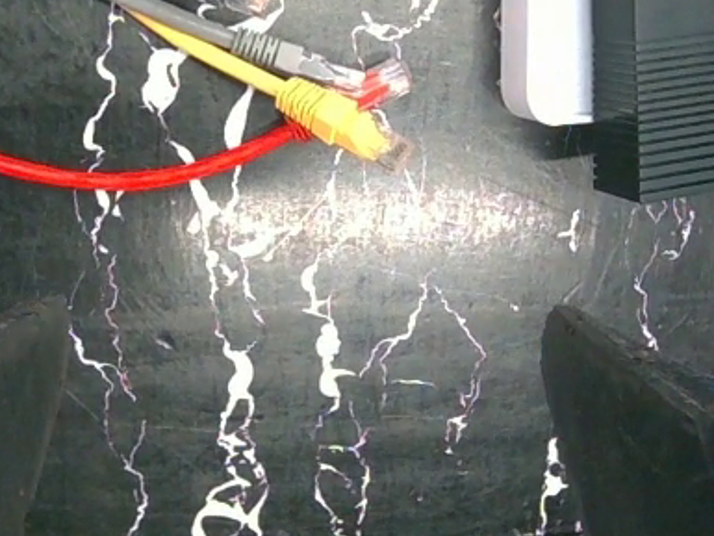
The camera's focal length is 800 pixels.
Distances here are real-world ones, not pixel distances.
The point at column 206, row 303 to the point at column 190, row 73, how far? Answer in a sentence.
The 3D distance between the point at column 206, row 303 and the point at column 190, row 73 comes to 8.0 cm.
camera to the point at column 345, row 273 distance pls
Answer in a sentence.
The camera is separated from the point at column 345, row 273 by 29.1 cm.
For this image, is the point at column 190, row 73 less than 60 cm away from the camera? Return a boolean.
true
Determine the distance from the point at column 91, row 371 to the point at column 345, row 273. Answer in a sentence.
As the crow flies, the point at column 91, row 371 to the point at column 345, row 273 is 9.6 cm.
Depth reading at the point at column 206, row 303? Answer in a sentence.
The scene depth at the point at column 206, row 303 is 28.2 cm.
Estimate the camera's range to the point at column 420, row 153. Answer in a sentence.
The depth of the point at column 420, row 153 is 28.4 cm.
